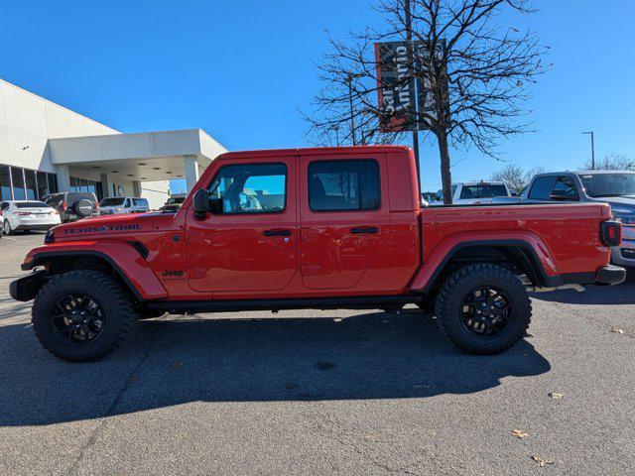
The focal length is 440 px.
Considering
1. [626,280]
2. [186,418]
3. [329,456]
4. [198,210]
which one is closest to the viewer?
[329,456]

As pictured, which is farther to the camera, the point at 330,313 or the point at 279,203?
the point at 330,313

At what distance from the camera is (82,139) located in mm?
25828

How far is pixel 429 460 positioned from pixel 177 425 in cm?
168

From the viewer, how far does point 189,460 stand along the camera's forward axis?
8.55 ft

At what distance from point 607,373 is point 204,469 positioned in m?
3.32

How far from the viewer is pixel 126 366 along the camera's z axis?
4.04 m

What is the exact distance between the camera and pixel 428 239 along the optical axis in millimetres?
4055

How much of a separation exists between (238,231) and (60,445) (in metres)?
2.08

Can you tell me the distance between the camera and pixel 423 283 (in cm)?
403

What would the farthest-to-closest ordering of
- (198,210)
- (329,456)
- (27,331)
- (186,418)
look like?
(27,331), (198,210), (186,418), (329,456)

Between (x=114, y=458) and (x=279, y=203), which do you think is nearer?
(x=114, y=458)

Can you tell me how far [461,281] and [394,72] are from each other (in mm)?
5971

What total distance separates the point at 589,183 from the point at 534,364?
5.57 meters

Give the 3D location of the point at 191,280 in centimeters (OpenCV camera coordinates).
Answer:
(-118, 40, 411)

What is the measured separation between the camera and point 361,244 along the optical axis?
13.2 ft

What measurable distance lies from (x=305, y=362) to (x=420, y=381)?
106 centimetres

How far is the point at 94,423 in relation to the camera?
120 inches

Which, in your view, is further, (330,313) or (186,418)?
(330,313)

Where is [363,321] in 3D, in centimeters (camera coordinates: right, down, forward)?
(56, 102, 530)

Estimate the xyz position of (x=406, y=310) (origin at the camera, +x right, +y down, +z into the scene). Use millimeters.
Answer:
(916, 752, 4500)

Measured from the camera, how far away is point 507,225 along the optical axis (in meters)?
4.02

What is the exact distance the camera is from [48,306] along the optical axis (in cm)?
408
